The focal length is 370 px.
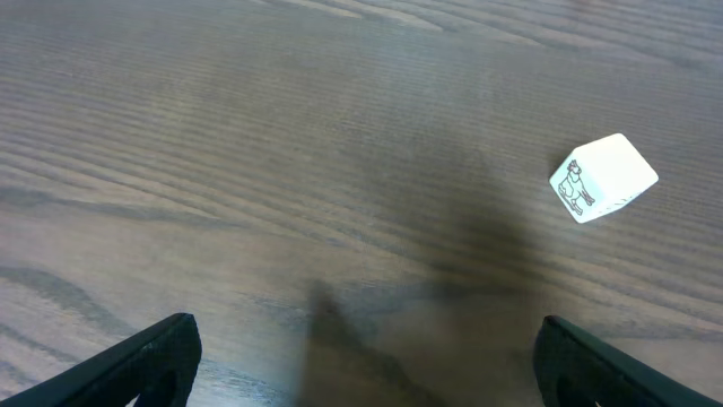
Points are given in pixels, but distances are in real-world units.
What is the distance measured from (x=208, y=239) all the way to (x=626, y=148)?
0.217 m

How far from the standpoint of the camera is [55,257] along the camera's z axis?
189mm

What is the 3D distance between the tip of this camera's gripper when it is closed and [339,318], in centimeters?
8.2

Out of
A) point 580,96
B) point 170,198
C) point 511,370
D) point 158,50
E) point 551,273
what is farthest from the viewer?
point 158,50

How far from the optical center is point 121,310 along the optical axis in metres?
0.176

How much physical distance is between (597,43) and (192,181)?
0.947ft

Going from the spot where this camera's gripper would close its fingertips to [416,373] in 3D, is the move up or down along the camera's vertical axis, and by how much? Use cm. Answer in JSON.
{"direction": "down", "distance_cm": 4.1}

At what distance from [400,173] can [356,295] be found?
74 mm

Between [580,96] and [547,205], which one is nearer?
[547,205]

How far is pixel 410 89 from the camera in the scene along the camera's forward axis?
241mm

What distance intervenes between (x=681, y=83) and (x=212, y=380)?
33.0 centimetres

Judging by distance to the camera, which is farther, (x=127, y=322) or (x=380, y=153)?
(x=380, y=153)

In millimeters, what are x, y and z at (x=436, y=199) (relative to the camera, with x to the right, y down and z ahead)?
(39, -3, 203)

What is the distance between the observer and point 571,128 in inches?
8.86

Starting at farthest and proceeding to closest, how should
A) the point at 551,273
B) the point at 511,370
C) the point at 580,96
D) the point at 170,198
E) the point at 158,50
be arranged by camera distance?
the point at 158,50, the point at 580,96, the point at 170,198, the point at 551,273, the point at 511,370

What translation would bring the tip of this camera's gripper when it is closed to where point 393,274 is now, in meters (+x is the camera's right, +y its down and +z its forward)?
(0.015, 0.001, 0.088)

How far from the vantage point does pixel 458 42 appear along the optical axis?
0.262m

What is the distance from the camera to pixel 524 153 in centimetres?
21.7

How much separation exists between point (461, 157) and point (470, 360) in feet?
0.362

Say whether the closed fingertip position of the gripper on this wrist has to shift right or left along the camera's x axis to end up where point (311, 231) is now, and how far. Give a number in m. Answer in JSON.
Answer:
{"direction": "left", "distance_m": 0.028}

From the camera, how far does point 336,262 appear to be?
0.186 m

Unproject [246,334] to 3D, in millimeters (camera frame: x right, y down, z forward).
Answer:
(-55, 61, 171)

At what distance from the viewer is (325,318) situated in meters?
0.174

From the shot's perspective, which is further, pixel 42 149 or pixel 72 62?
pixel 72 62

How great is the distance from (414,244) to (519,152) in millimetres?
88

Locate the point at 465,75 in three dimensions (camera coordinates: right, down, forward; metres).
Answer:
(0.068, -0.087, 0.246)

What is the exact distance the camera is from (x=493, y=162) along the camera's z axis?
0.702 ft
